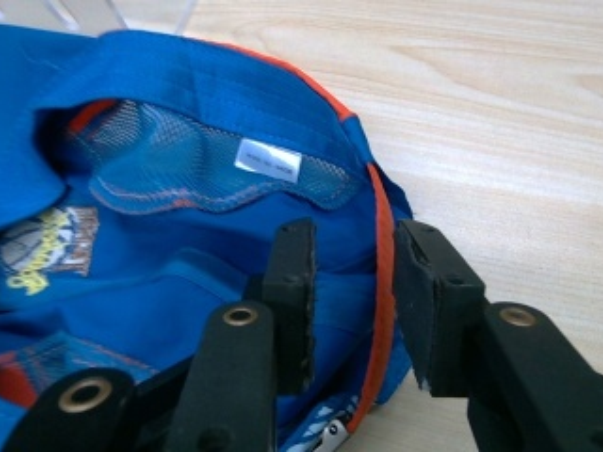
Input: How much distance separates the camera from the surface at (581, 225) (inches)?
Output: 6.3 in
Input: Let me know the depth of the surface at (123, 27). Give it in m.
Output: 0.181 m
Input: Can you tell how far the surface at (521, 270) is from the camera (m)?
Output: 0.155 m
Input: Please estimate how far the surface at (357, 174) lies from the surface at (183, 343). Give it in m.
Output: 0.088 m
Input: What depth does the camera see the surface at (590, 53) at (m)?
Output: 0.188 m
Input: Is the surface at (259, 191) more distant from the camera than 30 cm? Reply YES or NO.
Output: NO
